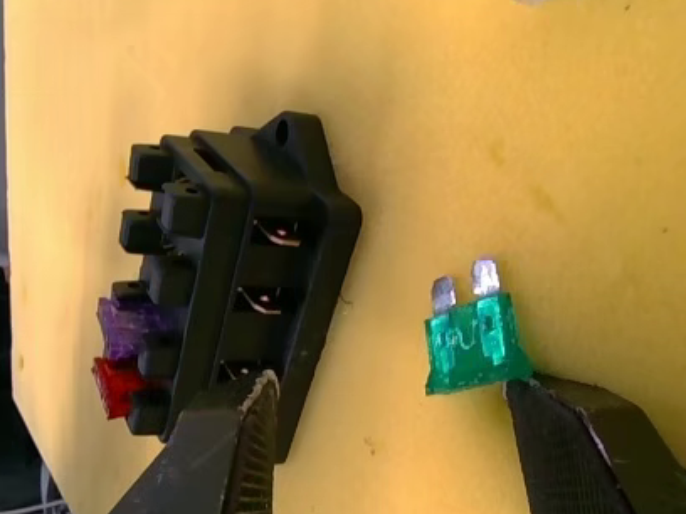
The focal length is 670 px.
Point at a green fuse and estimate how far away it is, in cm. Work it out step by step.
Pixel: (471, 351)
Edges: (426, 333), (514, 317)
Apparent size = sqrt((514 - 426)^2 + (333 - 317)^2) = 89 px
True size: about 1.4 cm
Distance = focal length * true size / apparent size = 670 * 1.4 / 89 = 10.5 cm
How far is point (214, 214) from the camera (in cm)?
12.0
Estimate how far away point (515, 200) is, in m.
0.096
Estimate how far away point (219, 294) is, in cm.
13.0
